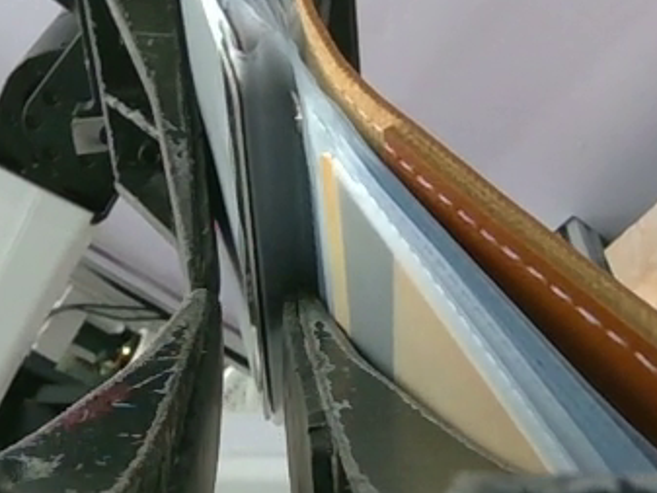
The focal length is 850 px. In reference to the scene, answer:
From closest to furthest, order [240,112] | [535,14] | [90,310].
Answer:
1. [240,112]
2. [535,14]
3. [90,310]

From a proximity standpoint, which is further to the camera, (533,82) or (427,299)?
(533,82)

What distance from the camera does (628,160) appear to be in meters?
0.694

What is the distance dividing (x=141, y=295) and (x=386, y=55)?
32.3 centimetres

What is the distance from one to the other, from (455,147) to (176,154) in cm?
55.8

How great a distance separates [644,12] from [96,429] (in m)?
0.618

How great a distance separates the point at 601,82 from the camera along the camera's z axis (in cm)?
65.1

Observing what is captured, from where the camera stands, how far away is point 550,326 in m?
0.088

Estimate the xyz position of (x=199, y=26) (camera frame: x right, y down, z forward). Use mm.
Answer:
(-20, -34, 128)

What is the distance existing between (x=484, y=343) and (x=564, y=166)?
2.111 feet

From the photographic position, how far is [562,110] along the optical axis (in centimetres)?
66.8

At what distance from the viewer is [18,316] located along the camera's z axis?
1.261 feet

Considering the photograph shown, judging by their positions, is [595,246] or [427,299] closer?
[427,299]

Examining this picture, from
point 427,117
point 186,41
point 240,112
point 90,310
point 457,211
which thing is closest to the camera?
point 457,211

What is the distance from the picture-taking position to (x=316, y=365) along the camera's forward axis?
0.346 feet

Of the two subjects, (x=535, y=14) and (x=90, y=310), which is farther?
(x=90, y=310)

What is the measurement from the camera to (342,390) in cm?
9.7

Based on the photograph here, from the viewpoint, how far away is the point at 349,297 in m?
0.114

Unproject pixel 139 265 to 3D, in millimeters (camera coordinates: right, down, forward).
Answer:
(-175, 17, 773)

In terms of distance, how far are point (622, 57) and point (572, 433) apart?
613 millimetres

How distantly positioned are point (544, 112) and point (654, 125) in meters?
0.086

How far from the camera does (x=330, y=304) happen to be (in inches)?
4.94

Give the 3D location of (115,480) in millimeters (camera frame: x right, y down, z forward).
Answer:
(-18, 19, 70)
